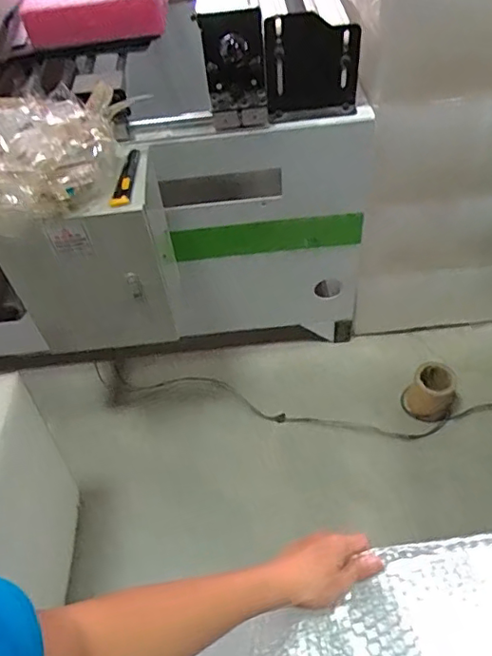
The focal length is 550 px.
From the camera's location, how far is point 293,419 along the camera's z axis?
4.946ft

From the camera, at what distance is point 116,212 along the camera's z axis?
976 mm

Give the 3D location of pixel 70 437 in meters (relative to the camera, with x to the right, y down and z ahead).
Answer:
(-0.482, 0.301, 1.526)

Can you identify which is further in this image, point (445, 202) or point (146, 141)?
point (445, 202)

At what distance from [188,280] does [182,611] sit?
3.369ft

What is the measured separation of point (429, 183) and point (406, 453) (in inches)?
26.24

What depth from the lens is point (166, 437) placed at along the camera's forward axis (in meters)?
1.519

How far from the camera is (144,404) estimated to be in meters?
1.566

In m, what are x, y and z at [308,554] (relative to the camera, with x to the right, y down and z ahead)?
(0.059, 0.213, 0.530)

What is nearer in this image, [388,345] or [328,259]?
[328,259]

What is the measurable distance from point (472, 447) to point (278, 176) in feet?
2.663

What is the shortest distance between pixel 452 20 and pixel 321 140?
1.055ft

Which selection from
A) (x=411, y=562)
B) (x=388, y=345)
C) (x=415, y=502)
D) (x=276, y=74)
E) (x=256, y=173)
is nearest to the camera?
(x=411, y=562)

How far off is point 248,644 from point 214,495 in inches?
35.65

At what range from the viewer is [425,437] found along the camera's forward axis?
142.5 centimetres

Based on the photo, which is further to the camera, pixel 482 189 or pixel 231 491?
pixel 231 491

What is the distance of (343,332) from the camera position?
5.270 feet

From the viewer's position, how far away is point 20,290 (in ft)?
3.832

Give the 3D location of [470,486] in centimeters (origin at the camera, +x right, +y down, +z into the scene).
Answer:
(52.4, 36.8, 130.8)

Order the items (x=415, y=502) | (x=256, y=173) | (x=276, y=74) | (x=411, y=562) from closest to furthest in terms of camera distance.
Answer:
1. (x=411, y=562)
2. (x=276, y=74)
3. (x=256, y=173)
4. (x=415, y=502)

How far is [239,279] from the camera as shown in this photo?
1.422m

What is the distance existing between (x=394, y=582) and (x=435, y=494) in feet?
2.761

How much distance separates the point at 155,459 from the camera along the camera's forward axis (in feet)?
4.902
